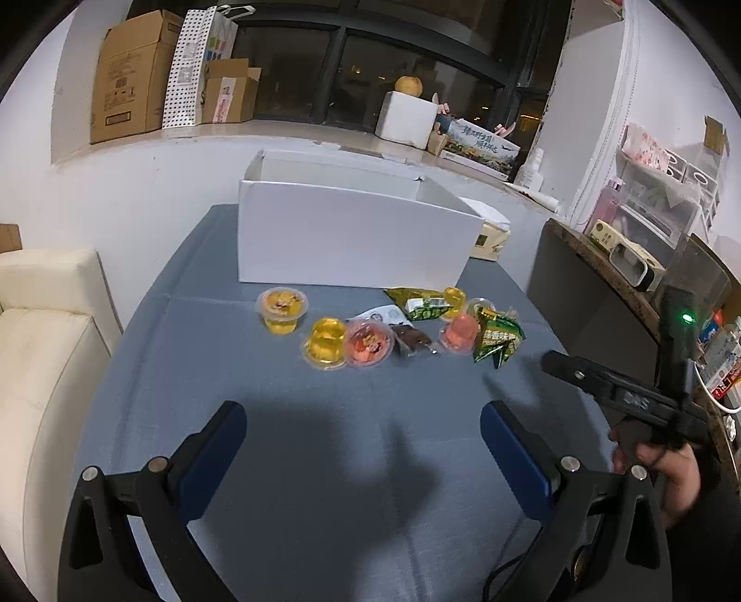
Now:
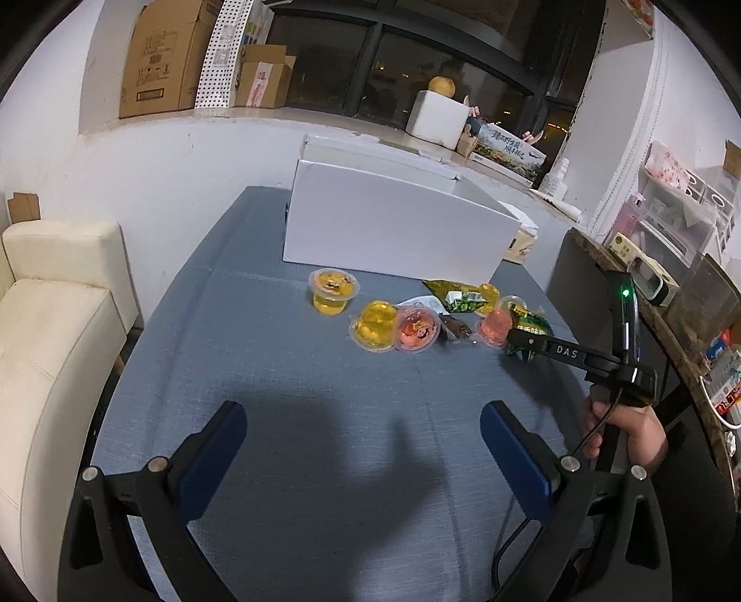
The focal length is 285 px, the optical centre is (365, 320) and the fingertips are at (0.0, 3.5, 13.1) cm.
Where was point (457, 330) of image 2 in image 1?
[413, 342]
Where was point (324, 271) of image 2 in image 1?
[274, 291]
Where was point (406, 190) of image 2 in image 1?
[360, 199]
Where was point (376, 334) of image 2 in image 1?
[328, 351]
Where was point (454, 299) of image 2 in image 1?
[414, 307]
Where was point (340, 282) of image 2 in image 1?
[289, 301]
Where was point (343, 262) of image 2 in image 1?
[303, 277]
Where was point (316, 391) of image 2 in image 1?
[274, 411]
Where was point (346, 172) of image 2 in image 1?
[293, 188]
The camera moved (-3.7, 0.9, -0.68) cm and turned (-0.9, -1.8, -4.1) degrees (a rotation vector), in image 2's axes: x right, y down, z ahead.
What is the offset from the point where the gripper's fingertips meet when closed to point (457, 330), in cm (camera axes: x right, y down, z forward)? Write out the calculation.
In image 1: (413, 342)
Lens distortion: too large to triangulate
Estimated depth: about 26.6 cm
Right of the camera: about 8.9 cm
Down from the camera: about 1.0 cm
From the fingertips = (right, down, depth) - fingertips = (8.9, 1.0, 26.6) - (0.0, 3.5, 13.1) = (8.9, -2.5, 13.5) cm
Between the fingers? no
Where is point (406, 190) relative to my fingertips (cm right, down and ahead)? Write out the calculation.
In image 1: (360, 199)
Lens distortion: too large to triangulate
Estimated depth: about 27.1 cm
Right of the camera: about 4.2 cm
Down from the camera: about -13.5 cm
From the fingertips = (right, down, depth) - fingertips = (4.2, -13.5, 27.1) - (0.0, 3.5, 13.1) = (4.2, -17.0, 14.0) cm
Between the fingers? no
